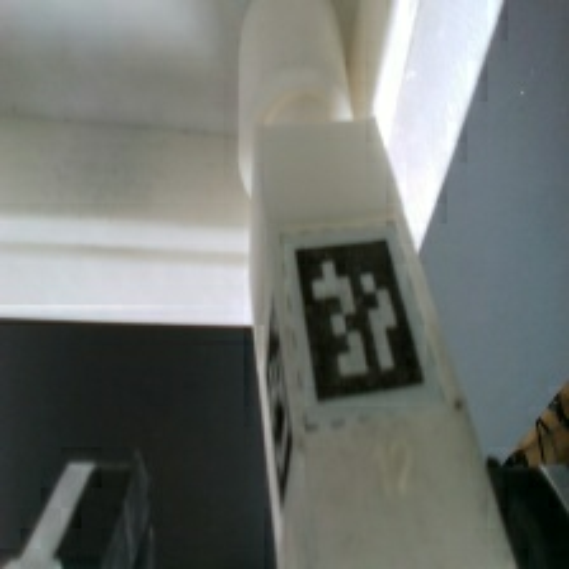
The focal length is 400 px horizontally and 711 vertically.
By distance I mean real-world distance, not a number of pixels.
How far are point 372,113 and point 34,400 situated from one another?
0.672 ft

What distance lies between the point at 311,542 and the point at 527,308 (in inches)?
7.62

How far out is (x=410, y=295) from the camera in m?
0.08

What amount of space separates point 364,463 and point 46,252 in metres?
0.11

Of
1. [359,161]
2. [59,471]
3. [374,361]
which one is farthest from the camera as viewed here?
[59,471]

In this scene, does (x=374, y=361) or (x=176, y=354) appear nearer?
(x=374, y=361)

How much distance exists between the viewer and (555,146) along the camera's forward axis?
0.530 feet

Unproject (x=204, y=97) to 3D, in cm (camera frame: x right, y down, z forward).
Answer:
(-2.9, -3.5, 13.7)

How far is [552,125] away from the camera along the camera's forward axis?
0.16 meters

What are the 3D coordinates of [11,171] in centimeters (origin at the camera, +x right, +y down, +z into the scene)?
(-8.7, -1.9, 12.6)

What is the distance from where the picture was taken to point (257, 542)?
1.132 ft

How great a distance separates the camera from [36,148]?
130 millimetres

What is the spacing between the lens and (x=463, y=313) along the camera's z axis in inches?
8.28

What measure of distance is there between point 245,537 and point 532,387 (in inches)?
8.77

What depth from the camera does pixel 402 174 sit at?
0.12m

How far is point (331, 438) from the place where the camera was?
69 mm

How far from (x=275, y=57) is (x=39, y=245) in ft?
0.26

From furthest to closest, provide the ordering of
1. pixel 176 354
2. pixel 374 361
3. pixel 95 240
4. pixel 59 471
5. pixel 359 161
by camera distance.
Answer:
pixel 59 471, pixel 176 354, pixel 95 240, pixel 359 161, pixel 374 361

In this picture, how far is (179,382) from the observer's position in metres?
0.22

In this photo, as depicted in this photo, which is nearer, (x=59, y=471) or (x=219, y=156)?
(x=219, y=156)

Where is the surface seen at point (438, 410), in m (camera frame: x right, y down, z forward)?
(0.027, 0.013, 0.072)

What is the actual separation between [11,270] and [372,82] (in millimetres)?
117

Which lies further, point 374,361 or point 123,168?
point 123,168
